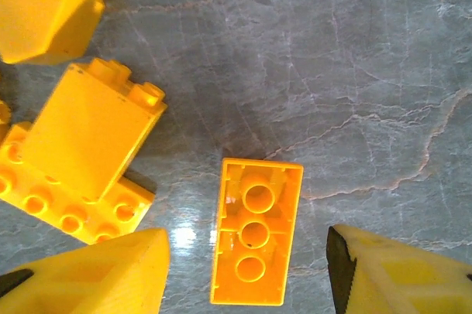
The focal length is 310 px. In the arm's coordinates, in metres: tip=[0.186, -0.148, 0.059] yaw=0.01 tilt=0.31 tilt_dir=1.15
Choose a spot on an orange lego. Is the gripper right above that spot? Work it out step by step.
Orange lego: pixel (259, 189)
Going straight down, the gripper lands at: (235, 200)
Error right in the picture ≈ 0.010 m
Error up in the picture ≈ 0.004 m
Picture right, in the arm's axes = (cos(yaw), sin(yaw)) = (cos(0.01), sin(0.01)) = (1.000, 0.010)
Picture up, in the arm's axes = (-sin(yaw), cos(yaw)) = (-0.010, 1.000)
Move = error right * picture right + error up * picture up = 0.010 * (1.000, 0.010) + 0.004 * (-0.010, 1.000) = (0.010, 0.004) m
New position = tip + move = (0.186, -0.148) + (0.010, 0.004) = (0.196, -0.144) m
Distance to move = sqrt(0.010^2 + 0.004^2) = 0.011 m
Lined up (within 0.02 m)? 0.011 < 0.02, so yes
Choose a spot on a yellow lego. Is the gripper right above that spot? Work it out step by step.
Yellow lego: pixel (51, 6)
Going straight down, the gripper lands at: (235, 200)
Error right in the picture ≈ -0.058 m
Error up in the picture ≈ 0.073 m
Picture right, in the arm's axes = (cos(yaw), sin(yaw)) = (cos(0.01), sin(0.01)) = (1.000, 0.010)
Picture up, in the arm's axes = (-sin(yaw), cos(yaw)) = (-0.010, 1.000)
Move = error right * picture right + error up * picture up = -0.058 * (1.000, 0.010) + 0.073 * (-0.010, 1.000) = (-0.059, 0.072) m
New position = tip + move = (0.186, -0.148) + (-0.059, 0.072) = (0.127, -0.076) m
Distance to move = sqrt((-0.059)^2 + 0.072^2) = 0.093 m
Lined up (within 0.02 m)? 0.093 >= 0.02, so no
